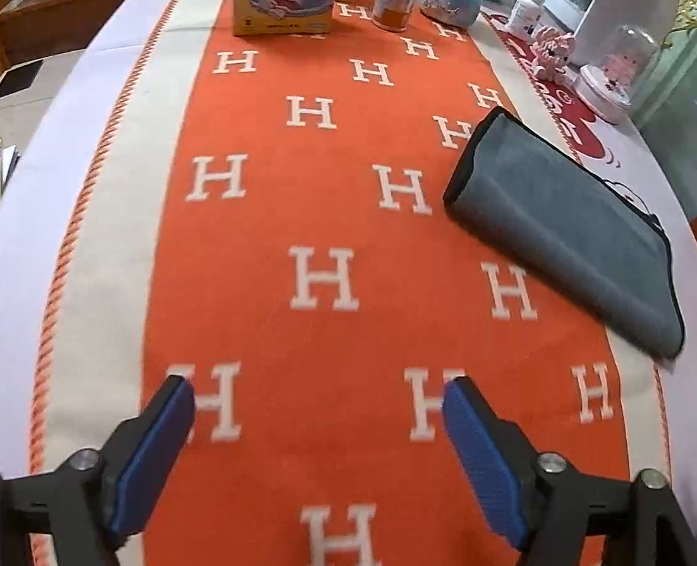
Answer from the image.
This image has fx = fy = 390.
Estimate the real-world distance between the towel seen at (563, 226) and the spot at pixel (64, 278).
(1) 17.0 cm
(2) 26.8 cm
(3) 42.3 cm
(3)
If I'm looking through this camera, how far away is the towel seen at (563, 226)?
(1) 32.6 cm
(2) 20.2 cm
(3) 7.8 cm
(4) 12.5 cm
(1)
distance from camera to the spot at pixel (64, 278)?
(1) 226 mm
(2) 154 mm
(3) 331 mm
(1)
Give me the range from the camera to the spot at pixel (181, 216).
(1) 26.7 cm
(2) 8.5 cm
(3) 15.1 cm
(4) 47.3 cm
(1)
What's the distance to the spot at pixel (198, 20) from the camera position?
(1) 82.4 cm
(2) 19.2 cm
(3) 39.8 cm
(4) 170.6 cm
(3)
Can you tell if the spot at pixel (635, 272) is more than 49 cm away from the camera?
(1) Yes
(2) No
(2)
